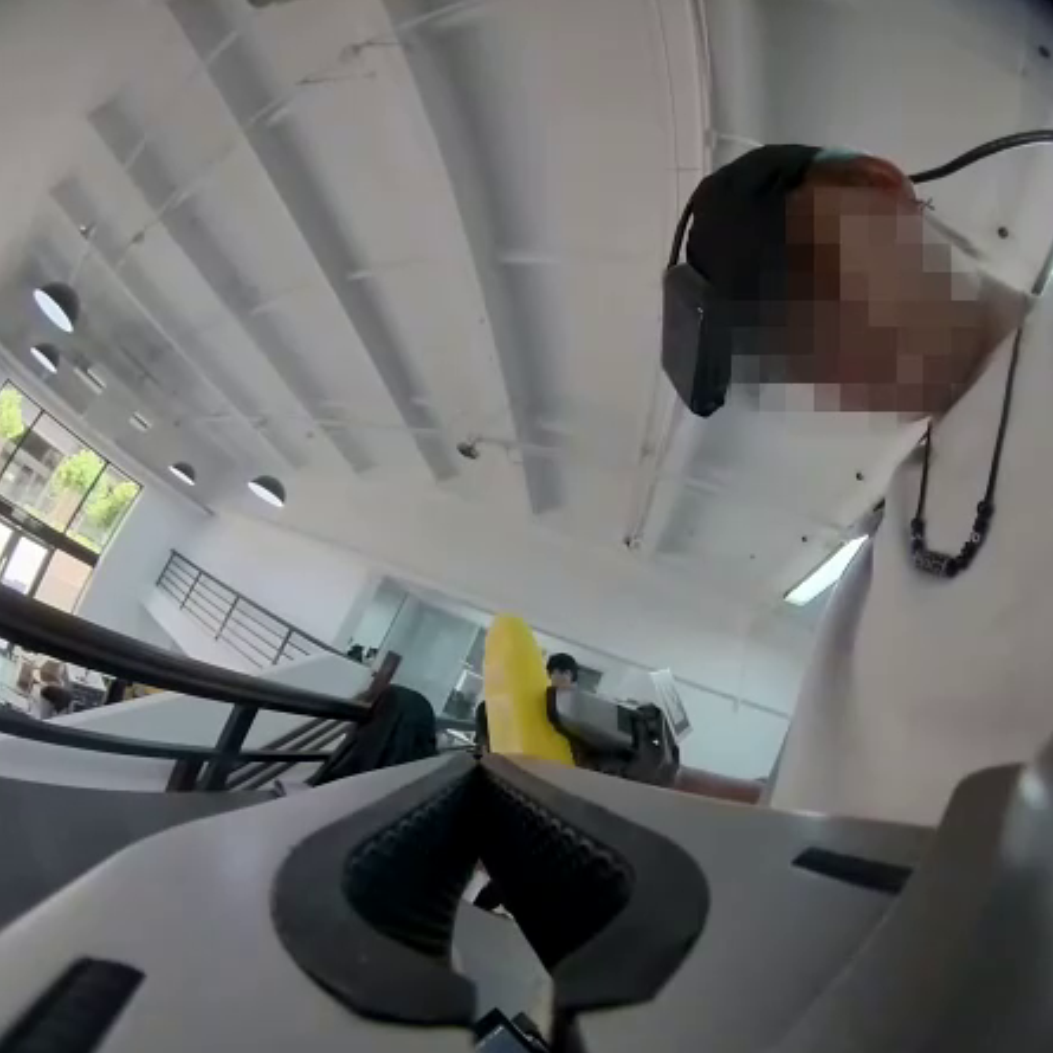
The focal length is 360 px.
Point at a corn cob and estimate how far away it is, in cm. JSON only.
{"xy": [519, 680], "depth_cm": 22.2}
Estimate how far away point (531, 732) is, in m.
0.199
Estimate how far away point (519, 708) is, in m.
0.207
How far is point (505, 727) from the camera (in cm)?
20.4
